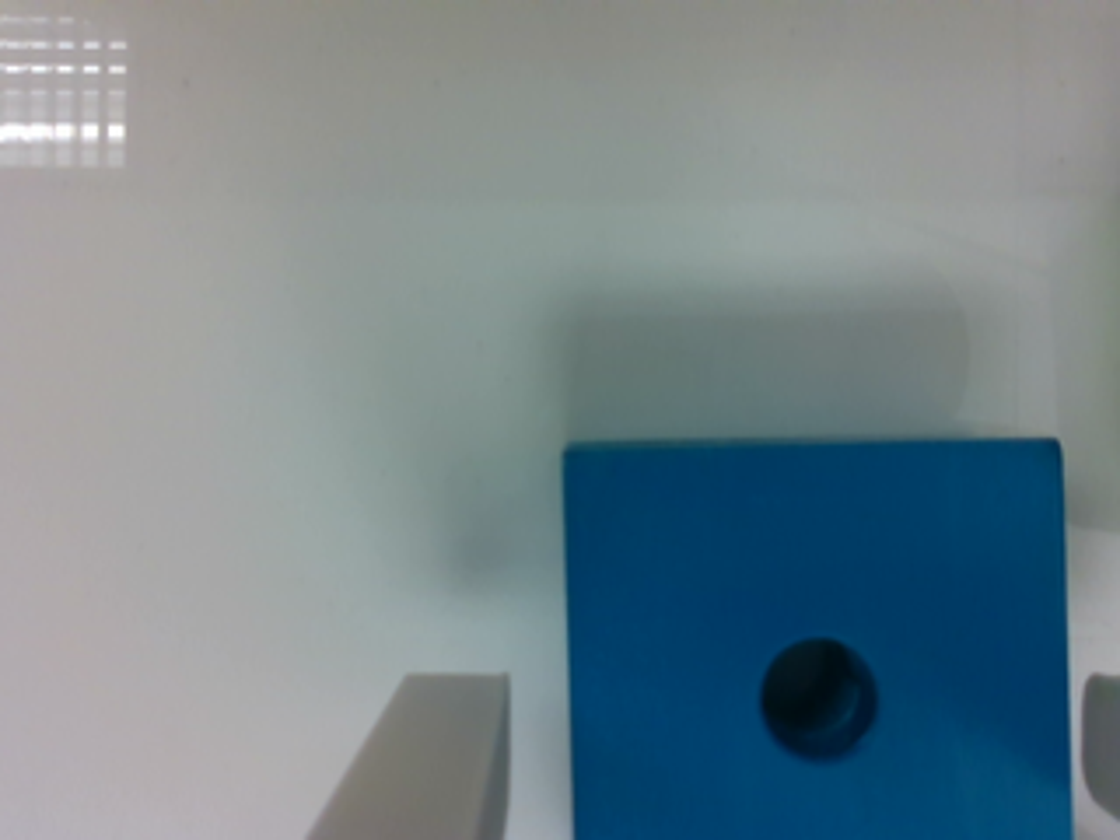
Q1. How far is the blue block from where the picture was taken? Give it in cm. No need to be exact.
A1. 15 centimetres

